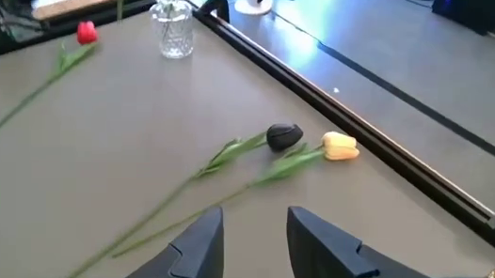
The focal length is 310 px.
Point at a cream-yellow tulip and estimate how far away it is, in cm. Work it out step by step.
Pixel: (339, 146)
Endpoints: (322, 146), (356, 146)
Size in pixels = 356 - 322 = 34 px
True size: about 4.3 cm
Distance from the camera = focal length * true size / size in pixels = 310 * 4.3 / 34 = 39.2 cm
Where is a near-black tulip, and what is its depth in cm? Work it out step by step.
Pixel: (283, 136)
Endpoints: (266, 137), (301, 137)
Size in pixels = 301 - 266 = 35 px
True size: about 4.5 cm
Distance from the camera = focal length * true size / size in pixels = 310 * 4.5 / 35 = 39.9 cm
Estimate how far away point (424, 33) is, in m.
2.315
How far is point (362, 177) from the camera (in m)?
0.384
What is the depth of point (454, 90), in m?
1.888
